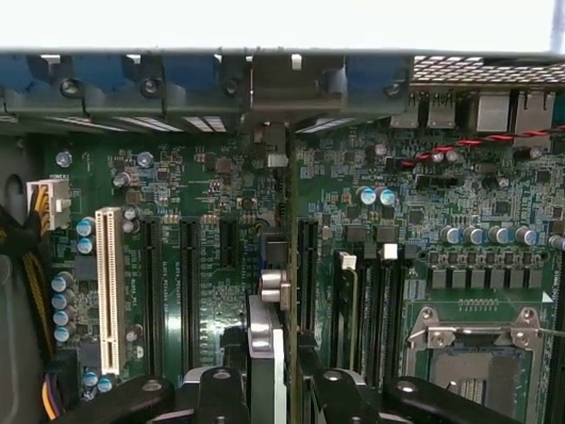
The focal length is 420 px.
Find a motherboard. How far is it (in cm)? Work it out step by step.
Location: (457, 235)
Edges: (52, 247), (560, 279)
Size in pixels = √((560 - 52)² + (279 - 247)²) = 509 px
Real size ≈ 27.5 cm
Distance from the camera = focal length · real size / size in pixels = 420 · 27.5 / 509 = 22.7 cm
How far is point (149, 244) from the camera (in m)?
0.218
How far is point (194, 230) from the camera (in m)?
0.218
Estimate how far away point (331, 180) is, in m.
0.218
